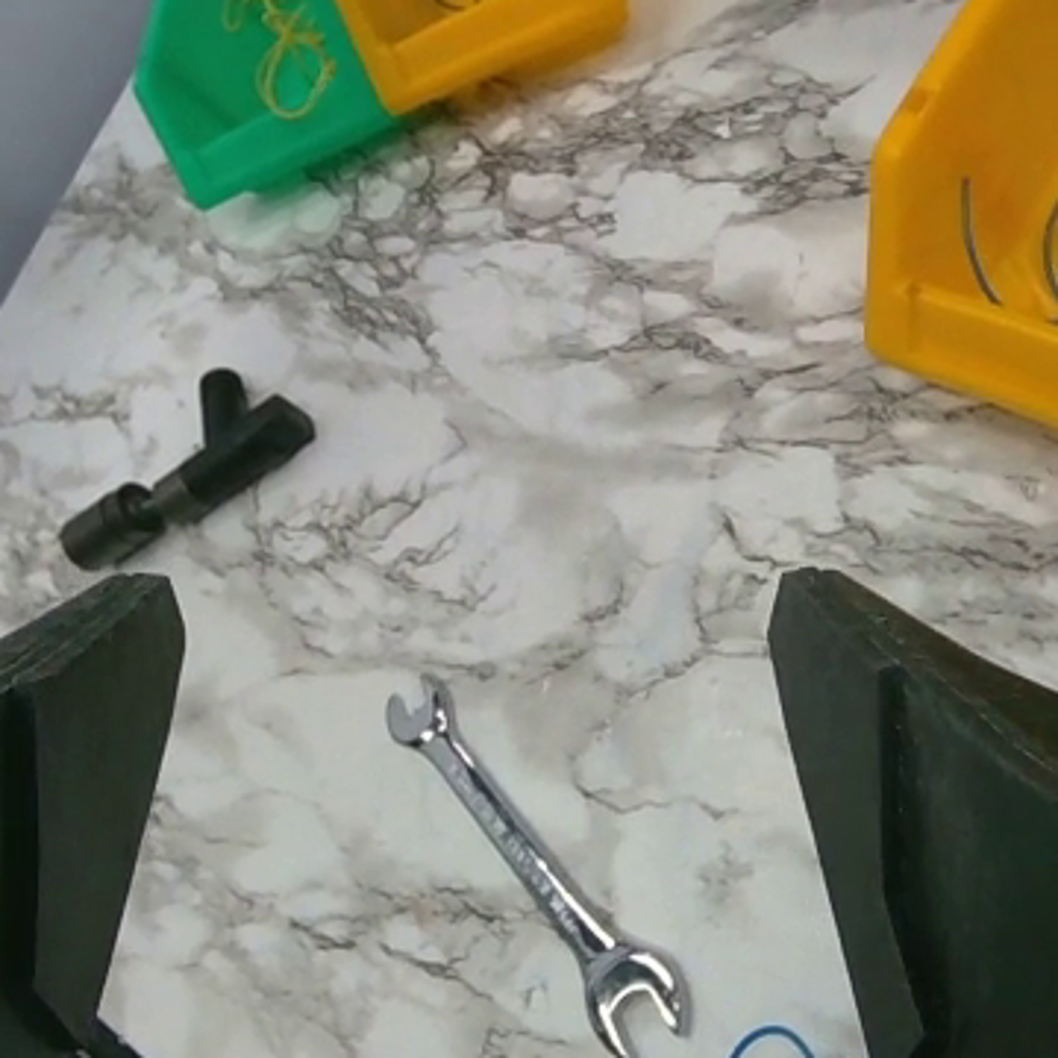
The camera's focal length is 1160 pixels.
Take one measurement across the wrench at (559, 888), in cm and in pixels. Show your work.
Real size ≈ 12.2 cm
Endpoints: (426, 695), (634, 998)
Apparent size = sqrt((634 - 426)^2 + (998 - 695)^2) = 368 px
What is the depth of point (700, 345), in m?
0.412
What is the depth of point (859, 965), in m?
0.116
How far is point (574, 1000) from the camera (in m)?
0.335
